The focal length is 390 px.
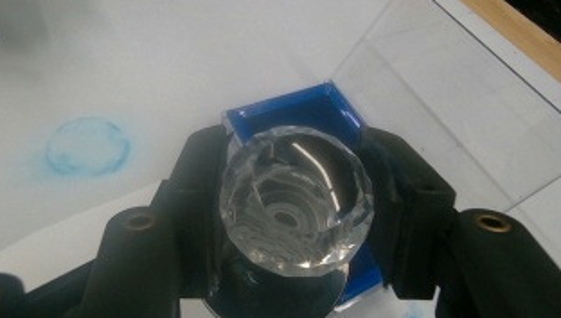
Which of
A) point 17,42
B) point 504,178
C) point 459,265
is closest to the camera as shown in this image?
point 459,265

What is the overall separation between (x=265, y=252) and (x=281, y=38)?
273mm

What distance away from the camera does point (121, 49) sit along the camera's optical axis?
0.28m

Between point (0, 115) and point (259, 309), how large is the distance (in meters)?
0.23

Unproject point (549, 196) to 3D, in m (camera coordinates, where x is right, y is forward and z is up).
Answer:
(0.189, 0.285, -0.026)

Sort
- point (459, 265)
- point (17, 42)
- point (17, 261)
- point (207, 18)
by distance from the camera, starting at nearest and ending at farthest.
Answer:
point (459, 265) < point (17, 261) < point (17, 42) < point (207, 18)

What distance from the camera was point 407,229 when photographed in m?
0.08

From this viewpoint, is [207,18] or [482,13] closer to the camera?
[207,18]

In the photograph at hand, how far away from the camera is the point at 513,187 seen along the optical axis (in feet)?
0.71

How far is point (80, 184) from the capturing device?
219mm

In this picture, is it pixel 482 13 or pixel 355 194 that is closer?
pixel 355 194

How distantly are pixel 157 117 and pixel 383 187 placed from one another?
0.659 feet

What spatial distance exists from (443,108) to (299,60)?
124 millimetres

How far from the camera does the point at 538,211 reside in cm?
27.6

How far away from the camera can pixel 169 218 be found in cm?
7.3

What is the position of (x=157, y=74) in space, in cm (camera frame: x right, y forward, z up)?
(-9.0, 27.7, 6.1)

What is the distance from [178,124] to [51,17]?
0.473ft

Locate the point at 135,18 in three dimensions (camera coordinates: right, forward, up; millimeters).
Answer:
(-117, 306, 113)

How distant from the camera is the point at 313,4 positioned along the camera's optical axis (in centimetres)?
36.4

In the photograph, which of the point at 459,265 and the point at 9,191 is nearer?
the point at 459,265

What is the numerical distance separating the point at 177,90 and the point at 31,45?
11.2cm

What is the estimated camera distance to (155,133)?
248 millimetres

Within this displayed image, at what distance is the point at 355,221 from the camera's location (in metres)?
0.08
